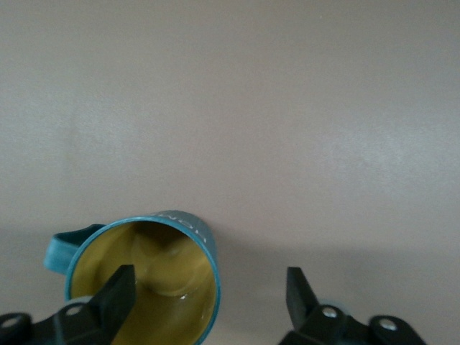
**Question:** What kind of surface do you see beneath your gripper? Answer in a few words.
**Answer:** A plain, smooth greyish-beige surface

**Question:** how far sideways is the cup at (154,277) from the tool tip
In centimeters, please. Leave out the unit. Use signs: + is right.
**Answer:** -5.3

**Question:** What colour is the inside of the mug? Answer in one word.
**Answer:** Yellow

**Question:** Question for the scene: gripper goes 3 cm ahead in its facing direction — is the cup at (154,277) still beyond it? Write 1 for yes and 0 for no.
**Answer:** 1

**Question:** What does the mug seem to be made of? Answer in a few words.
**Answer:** Glazed ceramic

